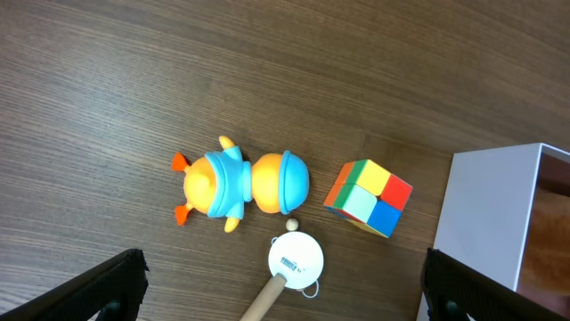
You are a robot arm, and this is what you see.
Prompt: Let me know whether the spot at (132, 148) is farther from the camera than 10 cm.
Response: yep

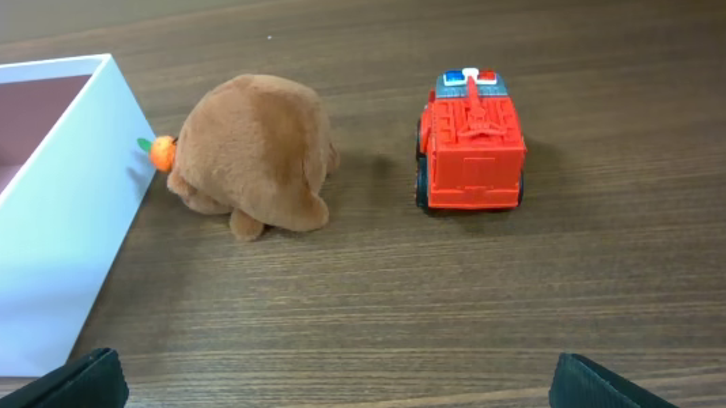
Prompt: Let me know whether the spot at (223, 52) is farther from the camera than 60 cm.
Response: nope

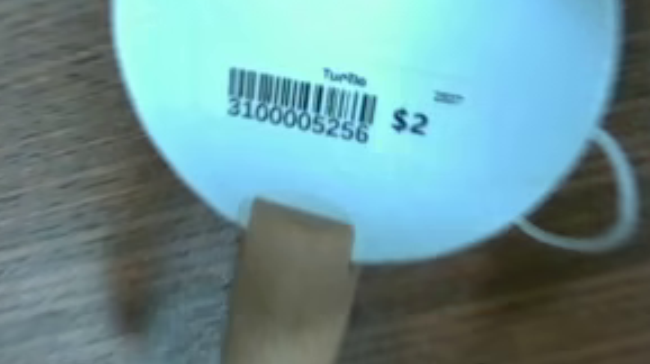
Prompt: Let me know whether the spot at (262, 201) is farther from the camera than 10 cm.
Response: nope

